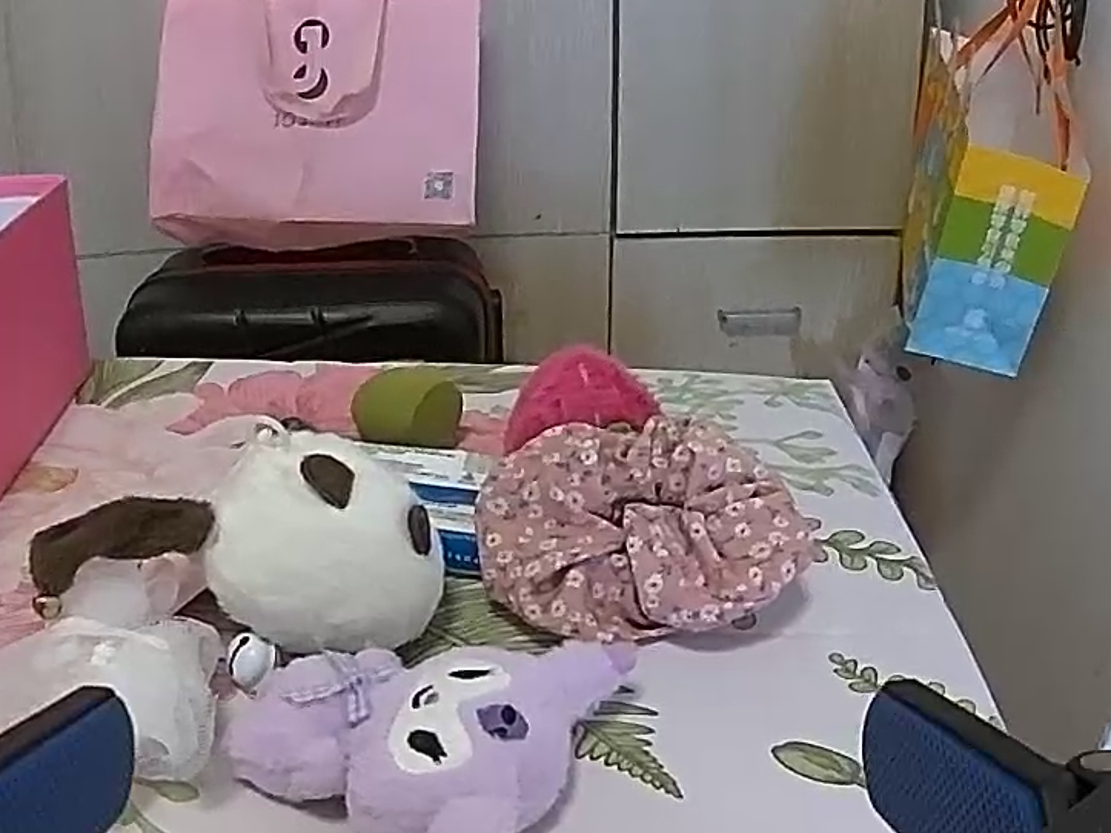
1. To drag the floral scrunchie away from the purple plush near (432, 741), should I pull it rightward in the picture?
yes
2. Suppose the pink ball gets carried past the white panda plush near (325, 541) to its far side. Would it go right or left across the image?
left
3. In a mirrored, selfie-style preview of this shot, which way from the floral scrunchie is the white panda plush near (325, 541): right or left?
right
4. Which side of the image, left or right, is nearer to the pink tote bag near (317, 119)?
left
